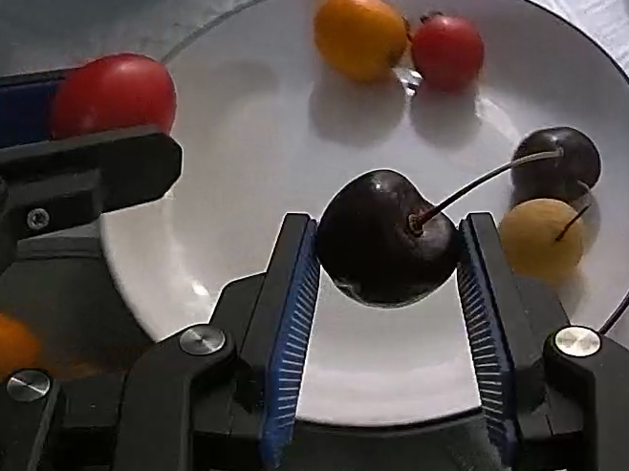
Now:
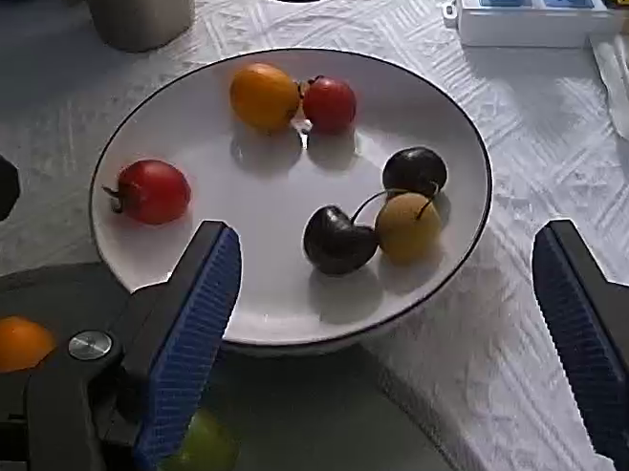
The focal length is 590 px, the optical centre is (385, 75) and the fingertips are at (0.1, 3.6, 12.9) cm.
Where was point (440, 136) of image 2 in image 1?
[594, 108]
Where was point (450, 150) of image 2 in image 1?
[607, 131]
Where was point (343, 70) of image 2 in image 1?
[468, 5]
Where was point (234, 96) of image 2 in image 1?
[319, 30]
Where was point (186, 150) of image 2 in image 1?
[251, 98]
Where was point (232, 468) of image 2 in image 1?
out of view
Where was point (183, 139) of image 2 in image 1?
[248, 83]
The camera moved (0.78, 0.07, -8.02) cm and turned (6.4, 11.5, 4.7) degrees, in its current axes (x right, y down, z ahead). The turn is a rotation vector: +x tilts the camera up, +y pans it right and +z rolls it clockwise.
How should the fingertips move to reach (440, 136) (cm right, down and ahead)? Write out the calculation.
Same point in image 1: (594, 108)
Lens distortion: too large to triangulate
Depth by eye ≈ 28.4 cm
Right of the camera = (x − centre x) × depth / focal length = (440 − 385) × 28.4 / 590 = 2.6 cm
Down from the camera = (y − centre y) × depth / focal length = (136 − 75) × 28.4 / 590 = 2.9 cm
Offset = (right, down, depth) − fingertips = (2.6, 2.9, 28.4) − (0.1, 3.6, 12.9) = (2.5, -0.7, 15.5) cm
Is that point where the fingertips would close? no
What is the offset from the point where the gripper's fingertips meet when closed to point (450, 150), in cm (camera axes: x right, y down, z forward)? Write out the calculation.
Same point in image 1: (607, 131)
Lens distortion: too large to triangulate
Depth by eye ≈ 27.4 cm
Right of the camera = (x − centre x) × depth / focal length = (450 − 385) × 27.4 / 590 = 3.0 cm
Down from the camera = (y − centre y) × depth / focal length = (150 − 75) × 27.4 / 590 = 3.5 cm
Offset = (right, down, depth) − fingertips = (3.0, 3.5, 27.4) − (0.1, 3.6, 12.9) = (2.9, -0.1, 14.5) cm
Is that point where the fingertips would close? no
